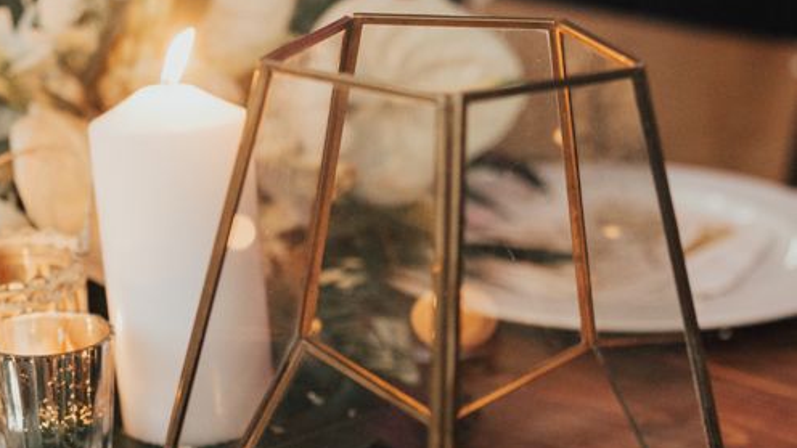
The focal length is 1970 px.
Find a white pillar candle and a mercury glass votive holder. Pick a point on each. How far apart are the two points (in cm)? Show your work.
White pillar candle: at (174, 256), depth ≈ 80.9 cm
Mercury glass votive holder: at (49, 399), depth ≈ 76.7 cm
Gap across the image ≈ 7.6 cm
Depth gap = 80.9 - 76.7 = 4.2 cm
Straight-line distance = √(gap across the image² + depth gap²) = √(7.6² + 4.2²) = 8.7 cm
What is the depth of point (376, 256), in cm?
96.4
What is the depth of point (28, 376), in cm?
76.3
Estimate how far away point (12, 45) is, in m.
0.940
